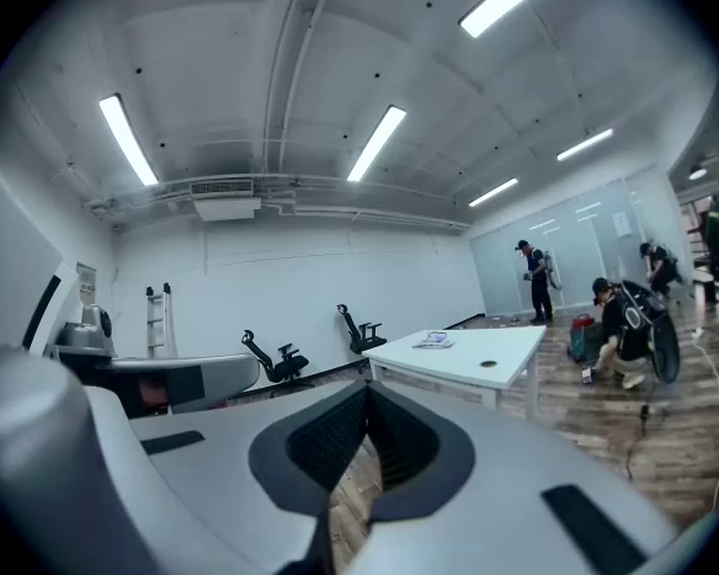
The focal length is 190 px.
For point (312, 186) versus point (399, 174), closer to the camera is point (312, 186).
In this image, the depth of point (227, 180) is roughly 197 cm.
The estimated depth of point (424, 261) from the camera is 422 cm.
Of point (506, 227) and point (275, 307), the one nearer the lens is point (275, 307).
